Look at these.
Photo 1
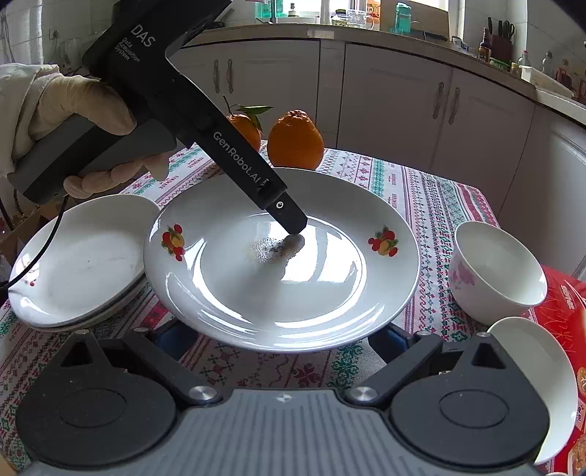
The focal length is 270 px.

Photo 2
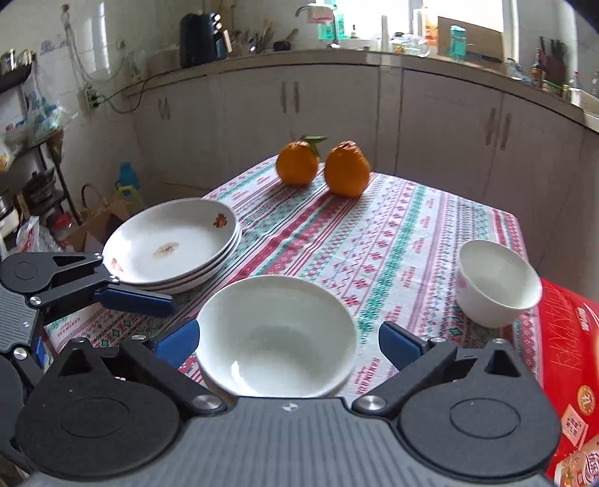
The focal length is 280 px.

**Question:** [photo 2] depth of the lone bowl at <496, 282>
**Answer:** 264 mm

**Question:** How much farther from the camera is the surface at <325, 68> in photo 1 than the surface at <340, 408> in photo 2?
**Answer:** 735 mm

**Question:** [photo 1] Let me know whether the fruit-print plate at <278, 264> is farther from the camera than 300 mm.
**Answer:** No

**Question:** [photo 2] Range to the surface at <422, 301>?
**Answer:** 278 mm

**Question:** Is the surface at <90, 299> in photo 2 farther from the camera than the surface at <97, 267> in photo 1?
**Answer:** No

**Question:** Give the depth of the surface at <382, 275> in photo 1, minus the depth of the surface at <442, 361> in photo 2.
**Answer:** 84 mm

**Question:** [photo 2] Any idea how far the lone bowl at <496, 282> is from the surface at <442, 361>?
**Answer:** 274 mm

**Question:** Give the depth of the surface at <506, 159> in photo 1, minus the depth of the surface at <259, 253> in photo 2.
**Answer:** 391 mm

